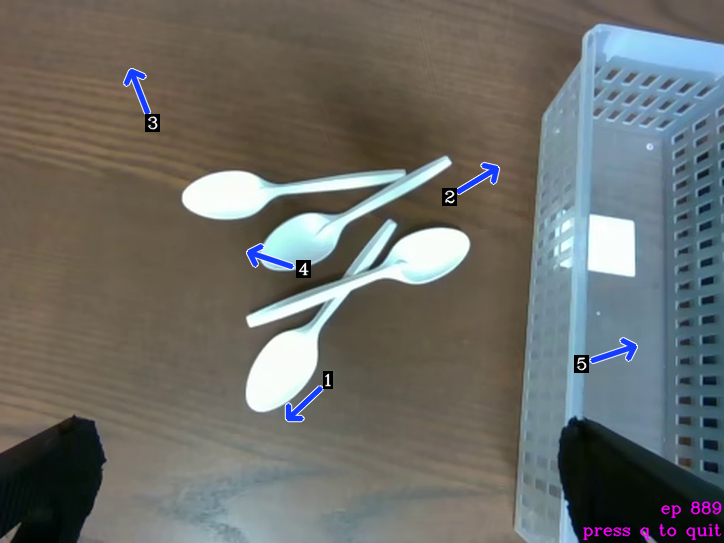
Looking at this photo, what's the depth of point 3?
379 mm.
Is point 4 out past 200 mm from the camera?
Yes.
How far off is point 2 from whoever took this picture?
396 mm.
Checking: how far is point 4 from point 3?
180 mm.
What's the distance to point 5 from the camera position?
372 mm.
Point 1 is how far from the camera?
333 mm.
